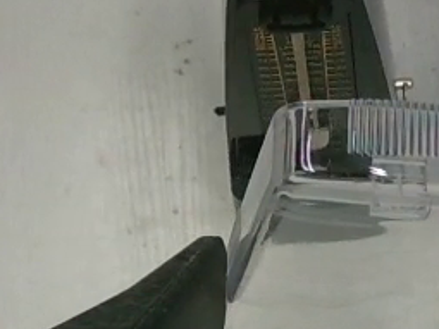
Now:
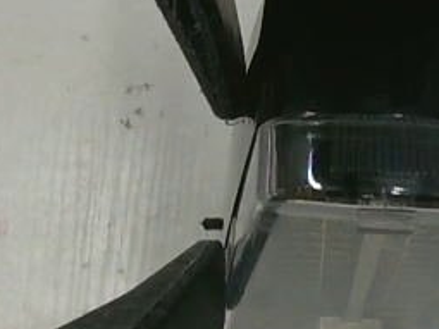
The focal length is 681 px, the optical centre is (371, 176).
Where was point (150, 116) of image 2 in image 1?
[196, 63]
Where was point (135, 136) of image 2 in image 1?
[187, 80]
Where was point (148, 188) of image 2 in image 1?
[204, 116]
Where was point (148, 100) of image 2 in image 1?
[192, 51]
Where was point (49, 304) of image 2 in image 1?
[148, 208]
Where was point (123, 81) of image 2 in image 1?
[171, 41]
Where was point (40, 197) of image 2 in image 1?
[127, 134]
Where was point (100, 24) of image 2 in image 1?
[146, 0]
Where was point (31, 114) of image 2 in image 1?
[109, 75]
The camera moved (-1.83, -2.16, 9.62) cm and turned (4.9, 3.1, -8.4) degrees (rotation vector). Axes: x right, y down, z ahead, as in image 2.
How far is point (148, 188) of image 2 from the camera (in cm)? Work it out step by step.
Same point in image 1: (204, 116)
Lens distortion: small
With the camera's turn undone = (204, 116) rotated by (-4.9, -3.1, 8.4) degrees = (172, 147)
Parallax in y = 147 - 188 = -41 px
Pixels from centre = 147 - 176 = -29 px
Depth = (focal length × move down - pixels from centre × move ahead) / parallax = (681 × (-2.16) - (-29) × 9.62) / (-41) = (-1470.96 - (-278.98)) / (-41) = -1191.98 / (-41) = 29.1 cm
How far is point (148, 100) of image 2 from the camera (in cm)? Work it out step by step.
Same point in image 1: (192, 51)
Lens distortion: small
With the camera's turn undone = (192, 51) rotated by (-4.9, -3.1, 8.4) degrees = (171, 81)
Parallax in x = 171 - 148 = 23 px
Pixels from centre = 171 - 371 = -200 px
Depth = (focal length × move right - pixels from centre × move ahead) / parallax = (681 × (-1.83) - (-200) × 9.62) / 23 = (-1246.23 - (-1924)) / 23 = 677.77 / 23 = 29.5 cm
